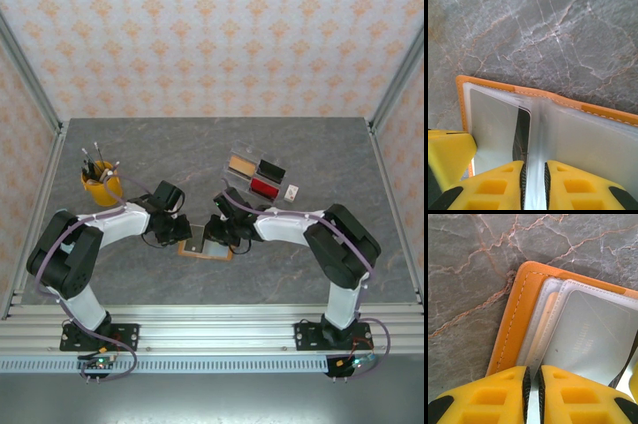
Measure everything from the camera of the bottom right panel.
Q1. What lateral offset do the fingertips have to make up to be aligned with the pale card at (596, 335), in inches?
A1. Something like 1.3 inches to the right.

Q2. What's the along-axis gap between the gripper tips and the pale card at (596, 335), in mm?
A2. Something like 18 millimetres.

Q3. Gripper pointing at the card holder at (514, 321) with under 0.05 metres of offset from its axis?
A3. yes

